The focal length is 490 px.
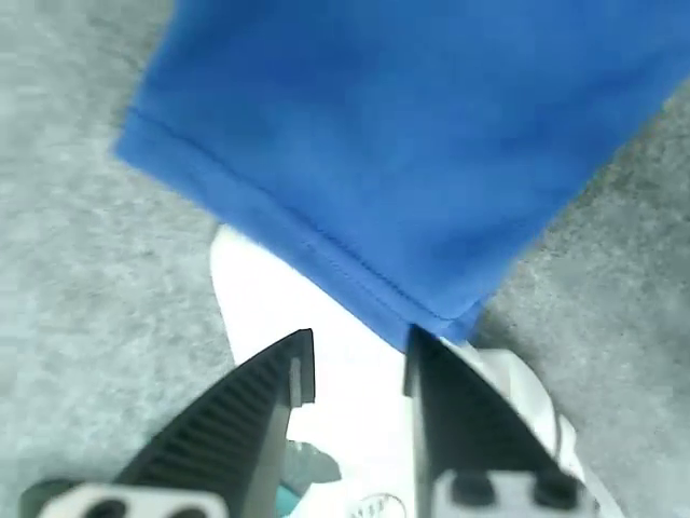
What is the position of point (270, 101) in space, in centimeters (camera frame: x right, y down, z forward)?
(-2.7, -5.8, 17.8)

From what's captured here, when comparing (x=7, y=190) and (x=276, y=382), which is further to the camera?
(x=7, y=190)

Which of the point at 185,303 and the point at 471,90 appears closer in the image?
the point at 471,90

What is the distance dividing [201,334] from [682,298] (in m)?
0.202

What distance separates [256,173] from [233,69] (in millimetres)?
37

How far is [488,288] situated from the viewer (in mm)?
198

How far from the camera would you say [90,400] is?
23.2 centimetres

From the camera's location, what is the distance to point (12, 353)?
0.225m

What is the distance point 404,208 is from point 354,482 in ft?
0.430

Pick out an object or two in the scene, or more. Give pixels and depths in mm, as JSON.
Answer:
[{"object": "white shirt", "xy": [271, 313], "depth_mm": 208}]

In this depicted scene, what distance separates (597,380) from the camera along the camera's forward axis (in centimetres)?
21.2

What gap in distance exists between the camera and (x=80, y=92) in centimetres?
18.1

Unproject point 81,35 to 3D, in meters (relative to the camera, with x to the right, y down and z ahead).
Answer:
(-0.094, -0.080, 0.174)

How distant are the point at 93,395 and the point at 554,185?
0.222m

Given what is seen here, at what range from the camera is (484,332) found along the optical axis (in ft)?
0.682

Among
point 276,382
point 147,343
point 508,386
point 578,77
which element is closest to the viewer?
point 276,382

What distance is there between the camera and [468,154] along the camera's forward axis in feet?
0.591

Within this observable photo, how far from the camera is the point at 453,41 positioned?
16.7 centimetres
